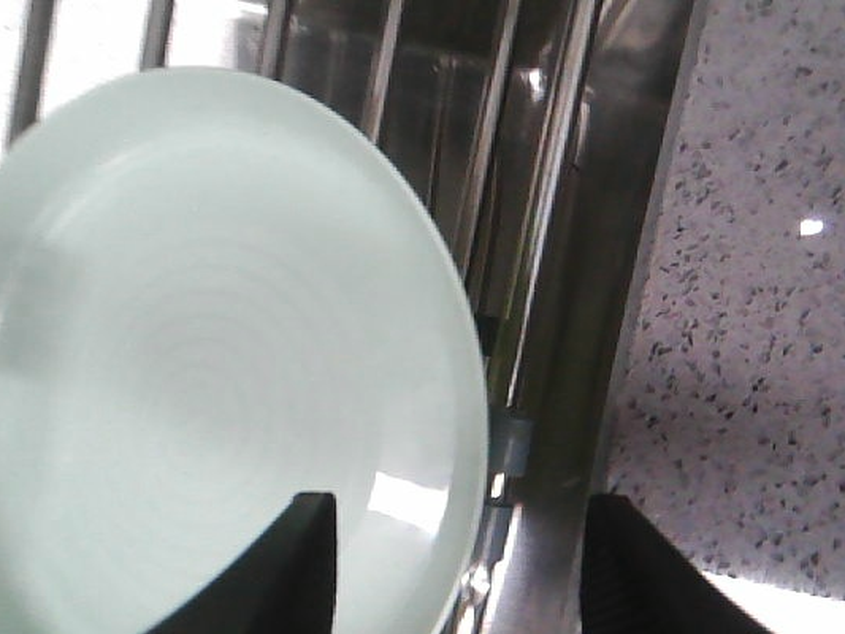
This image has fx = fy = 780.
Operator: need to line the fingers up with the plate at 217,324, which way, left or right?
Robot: Left.
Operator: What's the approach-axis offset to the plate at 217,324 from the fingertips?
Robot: 10.7 cm.
